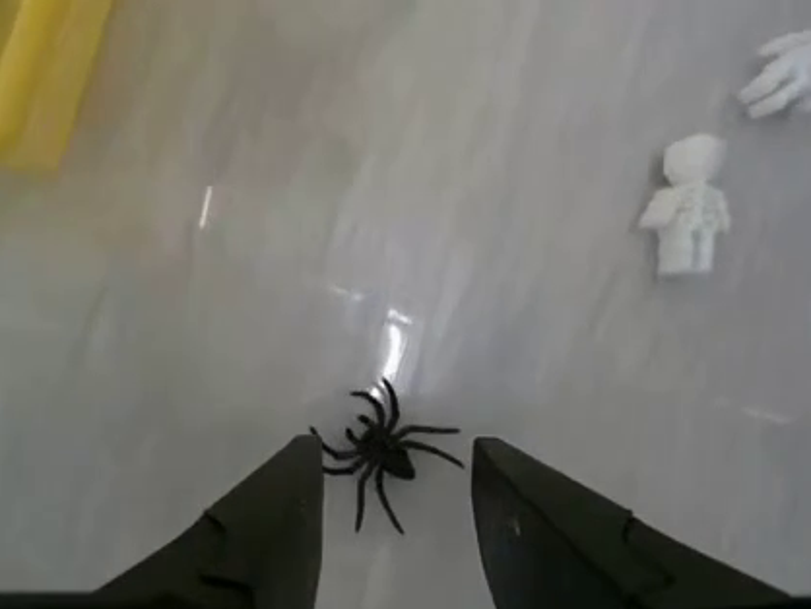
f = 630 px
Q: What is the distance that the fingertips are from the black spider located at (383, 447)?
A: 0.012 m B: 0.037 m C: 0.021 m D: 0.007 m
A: B
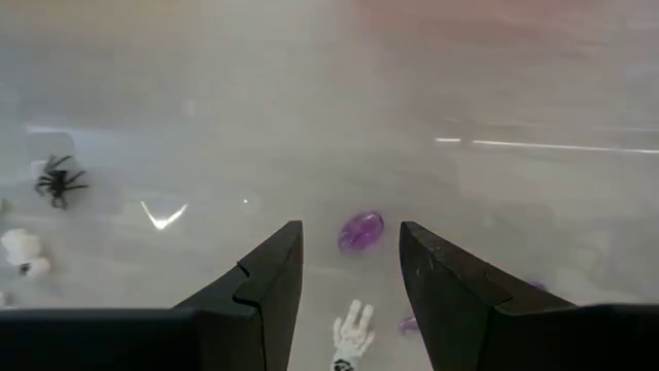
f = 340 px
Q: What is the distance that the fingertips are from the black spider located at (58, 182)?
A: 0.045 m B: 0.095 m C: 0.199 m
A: C
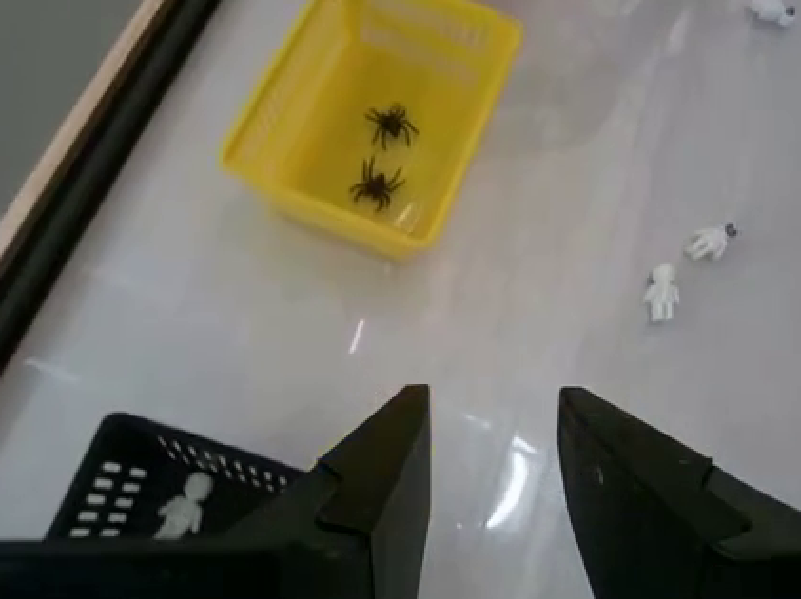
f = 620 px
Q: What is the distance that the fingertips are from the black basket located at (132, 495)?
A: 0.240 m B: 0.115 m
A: A
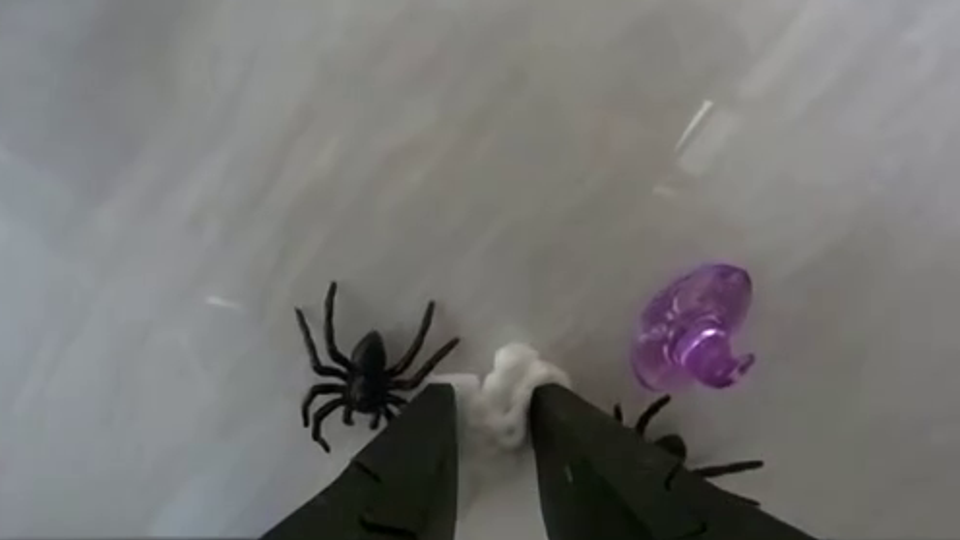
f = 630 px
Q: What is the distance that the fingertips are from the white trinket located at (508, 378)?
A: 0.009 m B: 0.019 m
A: A
